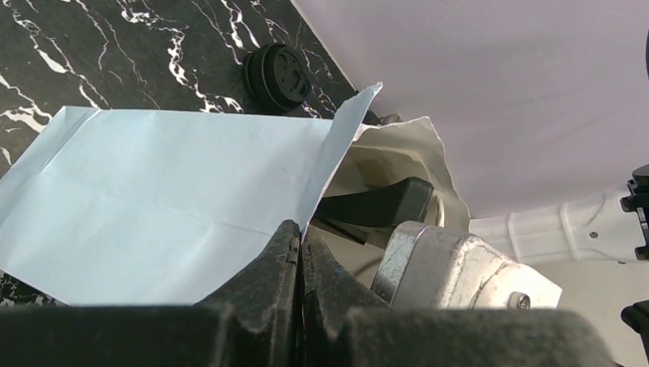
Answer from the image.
[request] From the camera, how far is pixel (647, 251)?
[reply] 386 millimetres
[request] From the camera, how far is pixel (268, 163)?
[reply] 177 millimetres
[request] From the camera, how far is pixel (563, 239)?
[reply] 419 millimetres
